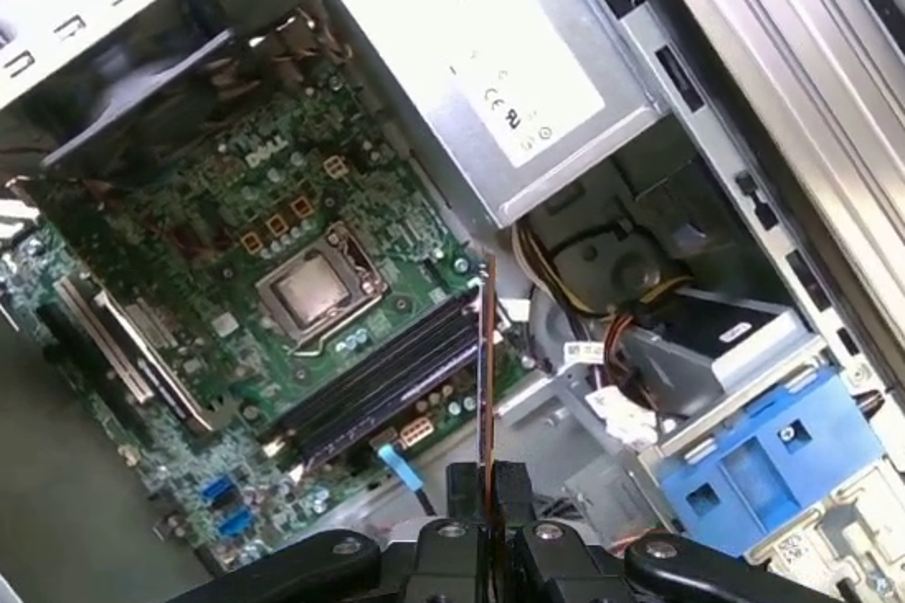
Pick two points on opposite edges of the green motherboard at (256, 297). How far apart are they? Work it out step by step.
True size ≈ 24.4 cm
Edges: (88, 409), (421, 188)
Size in the image = √((421 - 88)² + (409 - 188)²) = 400 px
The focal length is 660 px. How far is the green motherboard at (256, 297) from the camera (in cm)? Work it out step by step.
Depth = focal length · true size / size in the image = 660 · 24.4 / 400 = 40.3 cm
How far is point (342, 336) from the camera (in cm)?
39.8
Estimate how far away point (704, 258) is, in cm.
35.6
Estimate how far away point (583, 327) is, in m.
0.399
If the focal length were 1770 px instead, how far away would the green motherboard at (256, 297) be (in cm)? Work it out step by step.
Depth = focal length · true size / size in the image = 1770 · 24.4 / 400 = 108.0 cm
